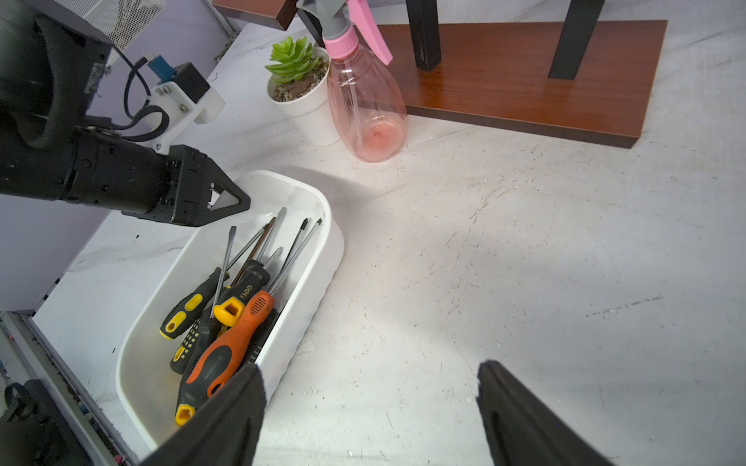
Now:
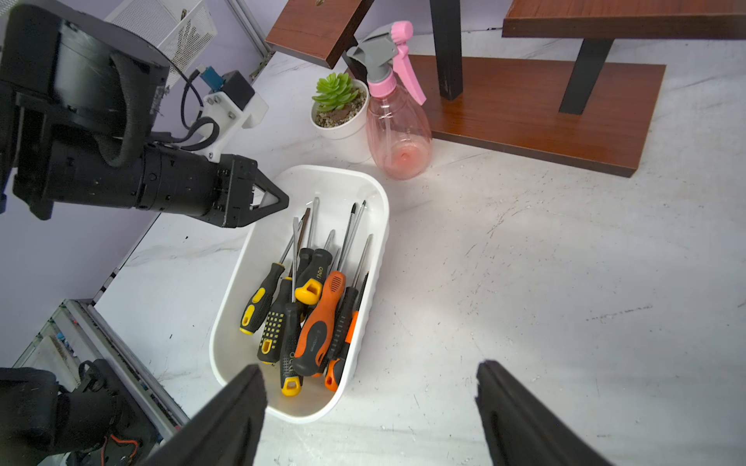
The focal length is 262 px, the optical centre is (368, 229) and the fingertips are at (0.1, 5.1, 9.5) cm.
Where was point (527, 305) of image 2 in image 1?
[517, 300]
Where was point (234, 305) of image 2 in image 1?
[161, 311]
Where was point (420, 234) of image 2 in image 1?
[394, 223]
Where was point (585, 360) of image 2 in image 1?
[586, 364]
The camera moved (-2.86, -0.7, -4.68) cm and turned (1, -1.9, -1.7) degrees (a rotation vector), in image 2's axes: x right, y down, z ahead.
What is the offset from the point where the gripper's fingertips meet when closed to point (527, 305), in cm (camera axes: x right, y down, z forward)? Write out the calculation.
In image 1: (517, 300)
Lens distortion: small
Without the rotation = (517, 300) rotated by (-1, 1.9, 1.7) degrees = (527, 311)
Disparity in y = 311 - 305 = 6 px, too small to triangulate
Depth: about 27.2 cm
Right of the camera: about 16.6 cm
Down from the camera: about 7.4 cm
Offset = (right, down, depth) - fingertips = (16.6, 7.4, 27.2) - (0.1, 5.1, 9.5) = (16.5, 2.3, 17.7) cm
If I closed now, would that point be between the fingertips? no
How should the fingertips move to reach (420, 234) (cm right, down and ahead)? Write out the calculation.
In image 1: (394, 223)
Lens distortion: small
Without the rotation = (394, 223) rotated by (-1, 1.9, 1.7) degrees = (403, 228)
Disparity in x = 403 - 420 = -17 px
Pixels from centre = 403 - 368 = 35 px
Depth = (focal length * move right - pixels from centre * move ahead) / disparity = (262 * (-2.86) - 35 * (-4.68)) / (-17) = (-749.32 - (-163.8)) / (-17) = -585.52 / (-17) = 34.4 cm
Right of the camera = (x - centre x) * depth / focal length = (420 - 368) * 34.4 / 262 = 6.8 cm
Down from the camera = (y - centre y) * depth / focal length = (234 - 229) * 34.4 / 262 = 0.7 cm
Offset = (right, down, depth) - fingertips = (6.8, 0.7, 34.4) - (0.1, 5.1, 9.5) = (6.7, -4.4, 24.9) cm
If I closed now, would that point be between the fingertips? no
